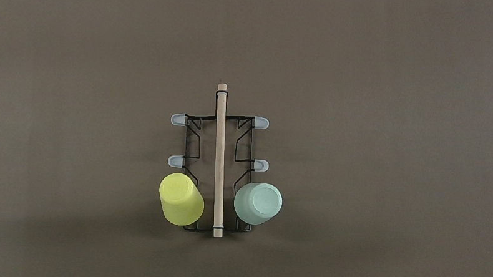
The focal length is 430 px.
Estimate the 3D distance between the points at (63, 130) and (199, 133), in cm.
27.8
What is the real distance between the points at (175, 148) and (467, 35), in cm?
64.7
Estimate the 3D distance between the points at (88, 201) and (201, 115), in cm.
28.4
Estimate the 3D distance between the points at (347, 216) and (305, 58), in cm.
33.4
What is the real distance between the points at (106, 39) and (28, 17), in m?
0.17
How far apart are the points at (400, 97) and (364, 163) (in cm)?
16.1
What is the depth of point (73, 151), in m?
0.86
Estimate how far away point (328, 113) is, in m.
0.88
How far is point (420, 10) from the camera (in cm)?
89.1
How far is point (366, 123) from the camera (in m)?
0.87
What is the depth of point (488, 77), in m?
0.88
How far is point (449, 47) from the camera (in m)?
0.88
